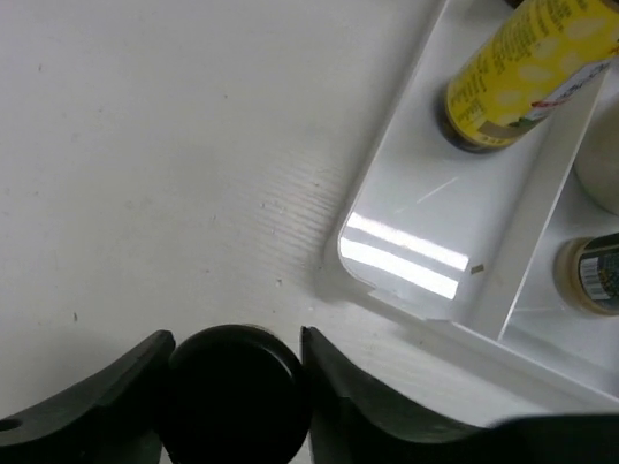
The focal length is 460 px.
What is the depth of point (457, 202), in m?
0.228
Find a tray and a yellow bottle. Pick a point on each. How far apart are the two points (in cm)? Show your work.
Tray: at (449, 236), depth ≈ 22.6 cm
Yellow bottle: at (553, 45), depth ≈ 15.5 cm
Gap in the image plane ≈ 5.9 cm
Depth gap = 22.6 − 15.5 = 7.1 cm
Total distance = √(gap in the image plane² + depth gap²) = √(5.9² + 7.1²) = 9.2 cm
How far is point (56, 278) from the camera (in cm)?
22.2
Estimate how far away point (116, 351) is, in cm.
21.9
